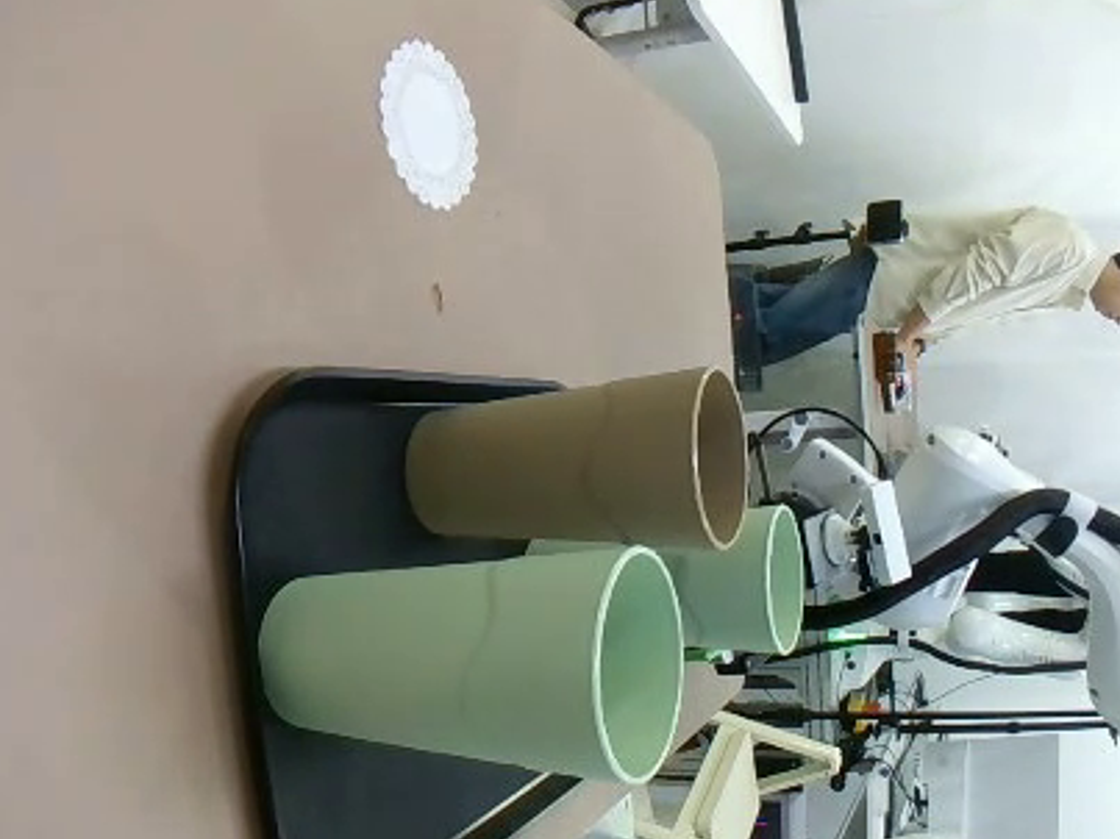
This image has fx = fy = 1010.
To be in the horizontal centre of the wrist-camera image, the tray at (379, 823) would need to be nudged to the right.
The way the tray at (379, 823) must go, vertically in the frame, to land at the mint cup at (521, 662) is up.
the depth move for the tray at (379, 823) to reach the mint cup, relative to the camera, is closer
